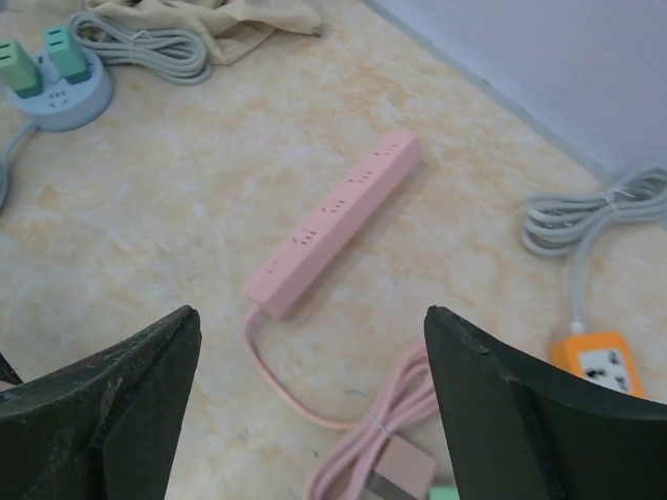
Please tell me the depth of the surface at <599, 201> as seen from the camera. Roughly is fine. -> That's 17 inches.
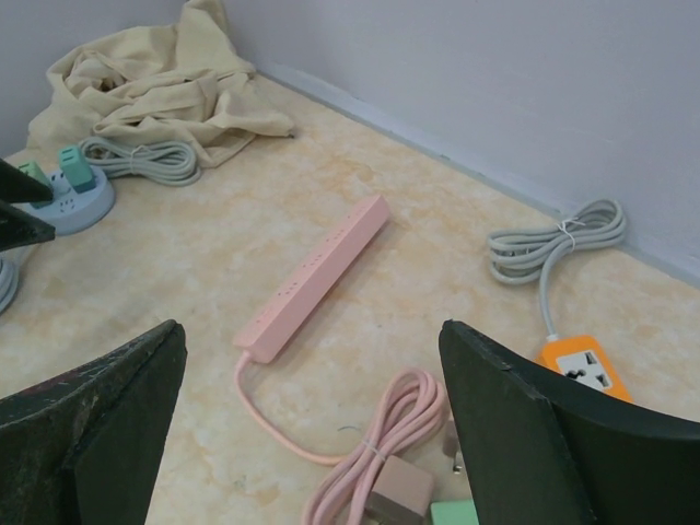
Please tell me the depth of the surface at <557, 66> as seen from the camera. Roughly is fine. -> That's 19 inches.
